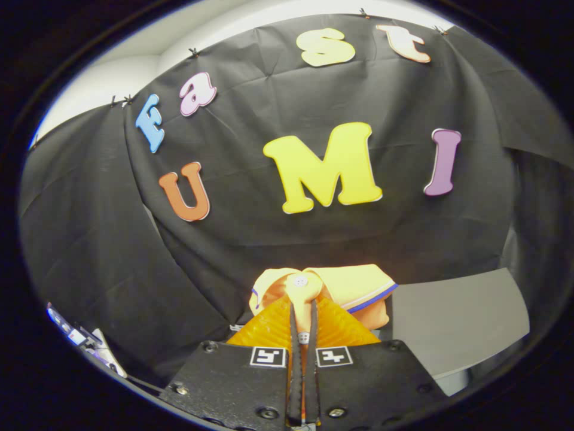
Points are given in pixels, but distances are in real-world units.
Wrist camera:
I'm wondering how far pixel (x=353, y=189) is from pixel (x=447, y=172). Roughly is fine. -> 38 centimeters
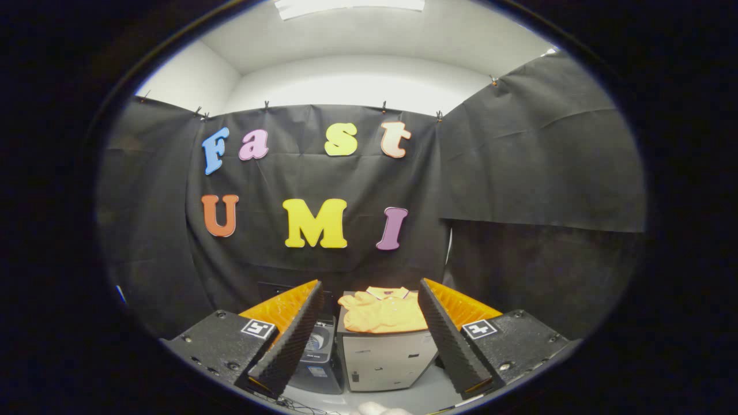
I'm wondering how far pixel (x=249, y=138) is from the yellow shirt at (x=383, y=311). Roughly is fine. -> 129 centimeters
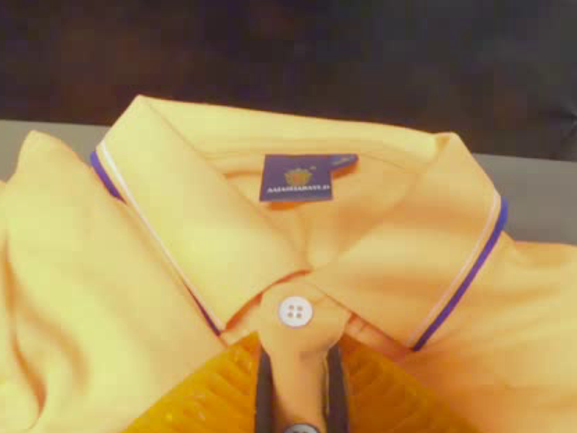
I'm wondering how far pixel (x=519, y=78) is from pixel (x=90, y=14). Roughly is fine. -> 55 centimeters
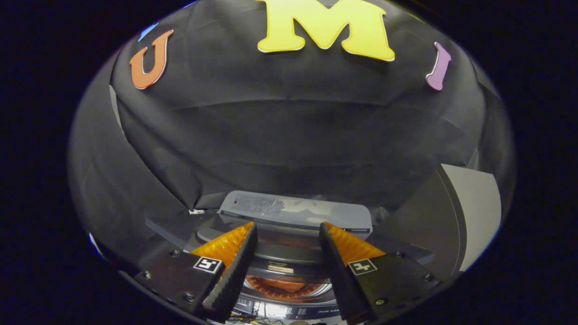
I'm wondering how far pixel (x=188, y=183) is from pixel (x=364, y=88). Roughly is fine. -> 95 centimeters
